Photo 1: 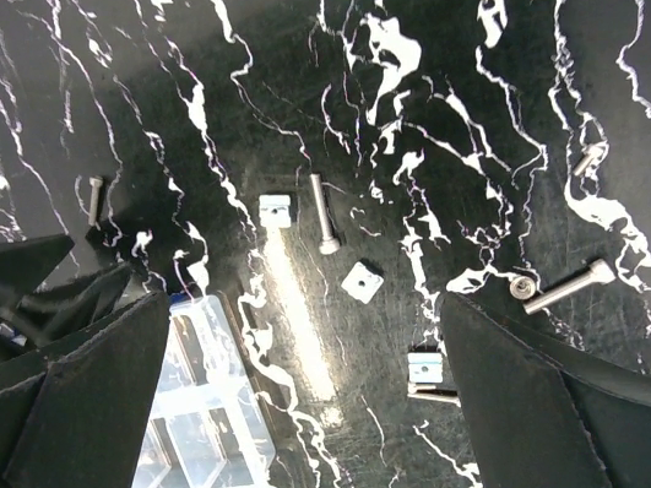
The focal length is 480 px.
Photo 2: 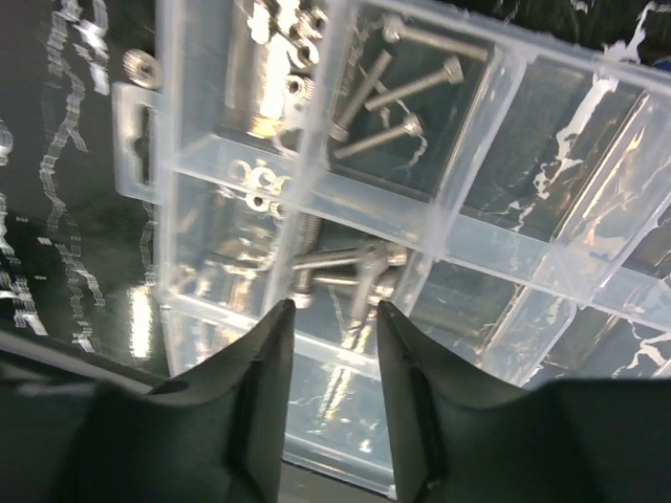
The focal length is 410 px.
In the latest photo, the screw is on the right.
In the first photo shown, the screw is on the right.
